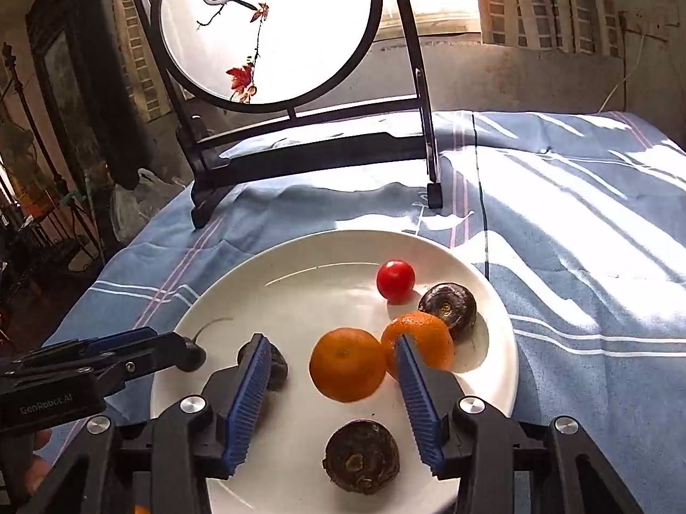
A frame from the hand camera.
- Tell me how far into the scene the red cherry tomato at (396, 280) sits, measured from the camera. I need it in centimetres. Tell me briefly.
- 24.4 cm from the camera.
- teleop here, will the red cherry tomato at (396, 280) fit between the pads at 1.4 cm open? (yes/no)
- no
- Range to the round painted screen at (273, 5), in centimetres? Answer in a sentence.
- It's 31.2 cm away.
- If I'm looking through this camera, how far away is the white plate at (289, 499), in centimetres? Tell me briefly.
- Around 15.8 cm.
- camera to the orange at (347, 370) distance pls
I need it in centimetres. Answer in a sentence.
- That's 15.9 cm.
